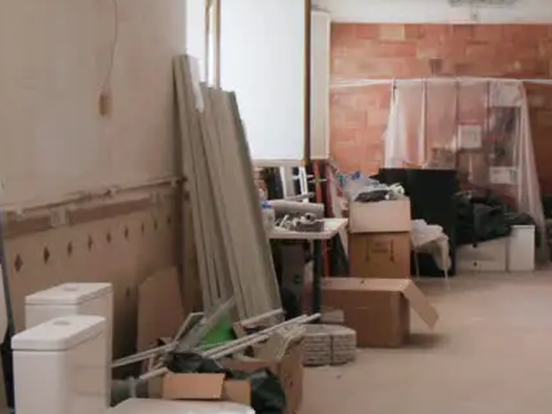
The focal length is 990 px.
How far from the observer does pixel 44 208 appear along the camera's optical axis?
11.7 ft

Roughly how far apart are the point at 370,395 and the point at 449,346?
123cm

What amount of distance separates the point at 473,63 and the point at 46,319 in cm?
758

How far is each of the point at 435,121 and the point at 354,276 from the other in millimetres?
3062

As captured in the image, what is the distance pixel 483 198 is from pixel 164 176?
4969 millimetres

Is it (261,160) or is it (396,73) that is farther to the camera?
(396,73)

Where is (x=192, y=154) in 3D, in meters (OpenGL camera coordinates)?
(-0.40, 0.27, -5.05)

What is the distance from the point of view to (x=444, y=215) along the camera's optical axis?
884 cm

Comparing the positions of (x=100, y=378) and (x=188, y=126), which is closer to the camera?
(x=100, y=378)

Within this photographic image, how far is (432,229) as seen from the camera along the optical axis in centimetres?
840

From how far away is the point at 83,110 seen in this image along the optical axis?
3.93 metres

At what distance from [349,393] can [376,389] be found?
0.15 metres

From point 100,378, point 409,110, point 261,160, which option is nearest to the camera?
point 100,378

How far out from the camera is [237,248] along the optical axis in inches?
202

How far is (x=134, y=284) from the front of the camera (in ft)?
14.8

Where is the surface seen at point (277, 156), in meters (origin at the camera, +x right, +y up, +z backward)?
(0.03, 0.32, -6.26)

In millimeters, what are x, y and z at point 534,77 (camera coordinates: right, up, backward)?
(2638, 1323, -9813)

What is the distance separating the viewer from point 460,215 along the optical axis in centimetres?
907

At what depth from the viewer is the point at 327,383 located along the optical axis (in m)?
4.94

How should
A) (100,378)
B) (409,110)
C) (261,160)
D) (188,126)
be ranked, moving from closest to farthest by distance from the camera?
(100,378)
(188,126)
(261,160)
(409,110)

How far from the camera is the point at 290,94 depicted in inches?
240

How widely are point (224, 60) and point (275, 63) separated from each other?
37 centimetres
